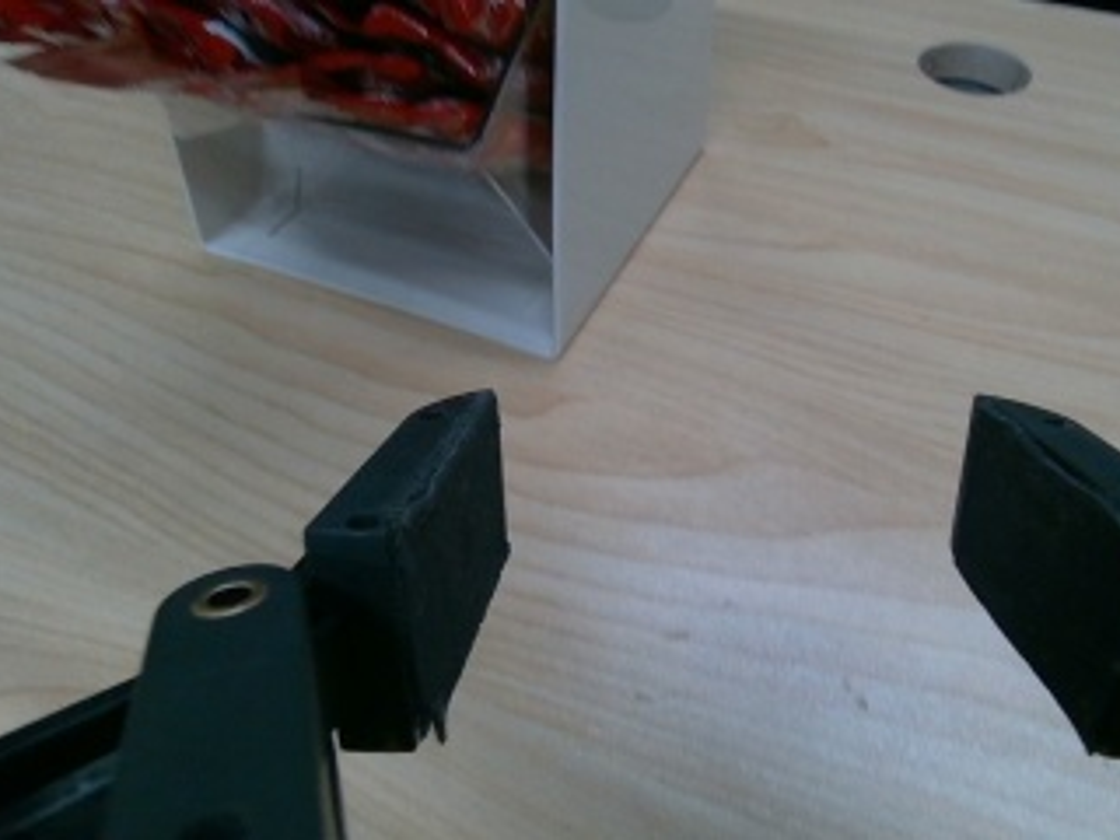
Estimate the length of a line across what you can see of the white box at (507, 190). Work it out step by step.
Physical span ≈ 16.8 cm
Edges: (241, 258), (702, 142)
Apparent span = sqrt((702 - 241)^2 + (258 - 142)^2) = 475 px
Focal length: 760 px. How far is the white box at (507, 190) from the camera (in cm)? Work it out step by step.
Distance from the camera = focal length * physical span / apparent span = 760 * 16.8 / 475 = 26.9 cm
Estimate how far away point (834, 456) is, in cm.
20.7
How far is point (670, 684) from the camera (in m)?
0.168
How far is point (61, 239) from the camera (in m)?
0.265
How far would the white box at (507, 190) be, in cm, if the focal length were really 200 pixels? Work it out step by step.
Distance from the camera = focal length * physical span / apparent span = 200 * 16.8 / 475 = 7.1 cm
